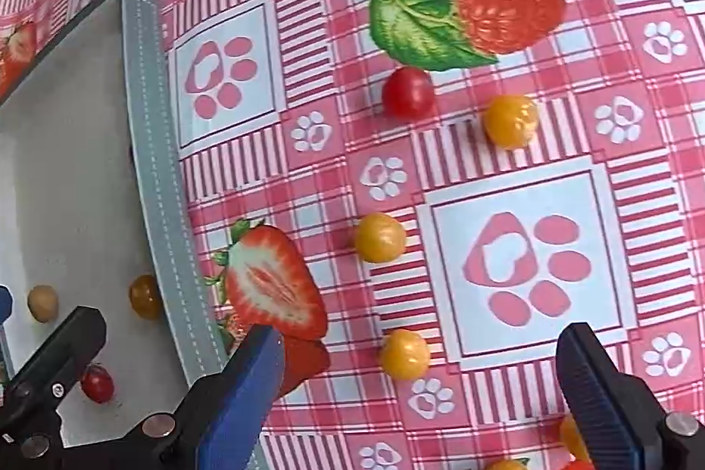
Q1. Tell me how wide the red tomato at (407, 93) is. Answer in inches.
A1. Approximately 0.8 in

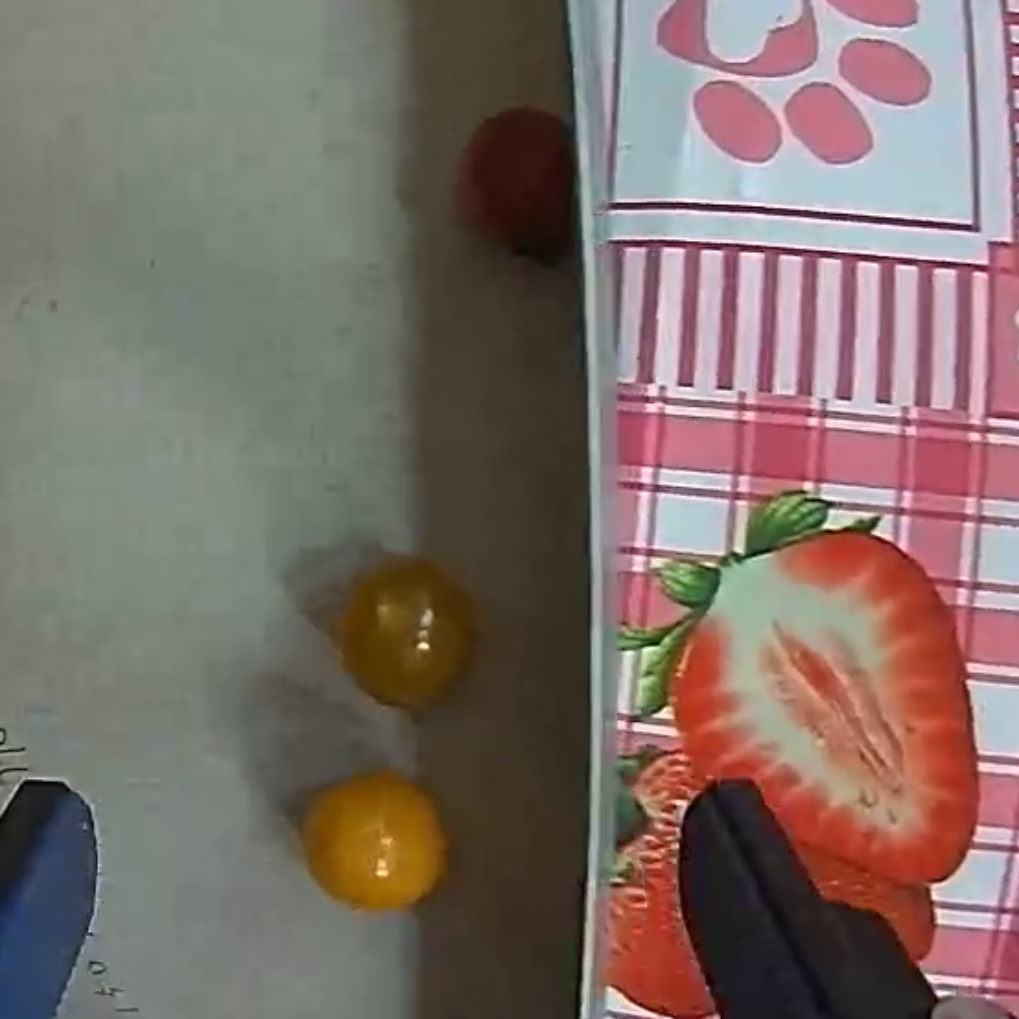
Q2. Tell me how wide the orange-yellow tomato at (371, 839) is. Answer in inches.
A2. Approximately 0.9 in

